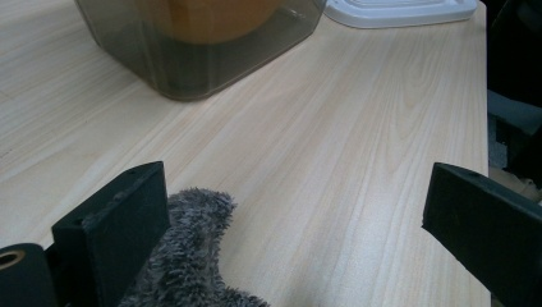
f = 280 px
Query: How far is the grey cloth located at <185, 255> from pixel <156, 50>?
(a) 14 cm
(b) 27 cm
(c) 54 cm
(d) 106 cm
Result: a
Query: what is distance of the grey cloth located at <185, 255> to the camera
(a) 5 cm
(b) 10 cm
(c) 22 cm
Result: b
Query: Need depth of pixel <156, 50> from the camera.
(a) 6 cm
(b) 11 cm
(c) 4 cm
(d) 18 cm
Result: d
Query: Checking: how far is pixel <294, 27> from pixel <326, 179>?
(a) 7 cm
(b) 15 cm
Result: b
